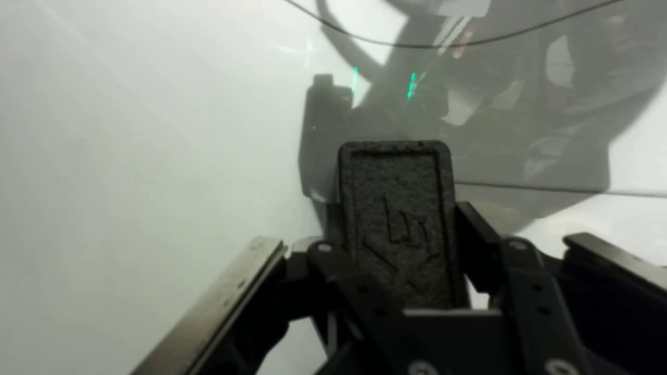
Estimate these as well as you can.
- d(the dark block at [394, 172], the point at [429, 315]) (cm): 7.9
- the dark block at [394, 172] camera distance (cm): 16.5
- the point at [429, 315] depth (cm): 9.6
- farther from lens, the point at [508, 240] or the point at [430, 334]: point at [508, 240]
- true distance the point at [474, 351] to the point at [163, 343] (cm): 6.8
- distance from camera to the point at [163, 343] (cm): 8.3
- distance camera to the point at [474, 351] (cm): 8.4
